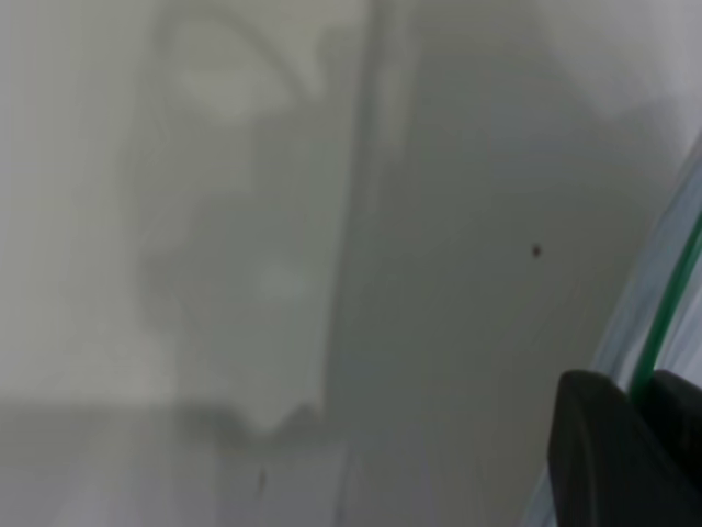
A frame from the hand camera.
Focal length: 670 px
Prompt: how about the spot at pixel <85, 462>, is it farther than 10cm from the camera
Write 1 for yes and 0 for no.
Response: 1

Prompt: How far does the spot at pixel <14, 365> lie from the point of view of this shot (cm)?
Response: 19.6

Prompt: Could you work out the distance between the spot at pixel <74, 443> and the spot at pixel <22, 197> (cm)?
Response: 7.5

Prompt: How far is the spot at pixel <242, 494> from me, looking through this camera (cm)?
Response: 21.2

Prompt: camera to the spot at pixel <86, 197> distance pls
[cm]
Response: 21.0

Prompt: How far does the camera sit from the spot at pixel <22, 197> (cm)?
Response: 20.6

